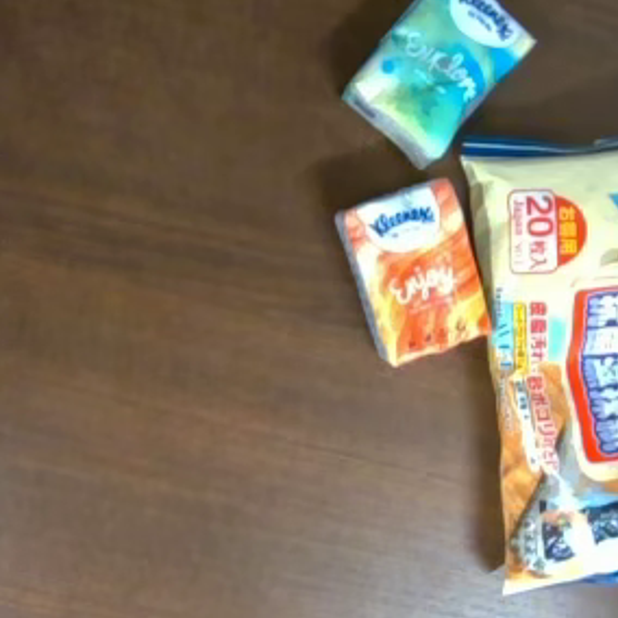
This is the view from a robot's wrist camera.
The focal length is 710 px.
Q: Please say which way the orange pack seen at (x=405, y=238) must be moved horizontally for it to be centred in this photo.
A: left
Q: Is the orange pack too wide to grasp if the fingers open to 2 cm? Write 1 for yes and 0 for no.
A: 1
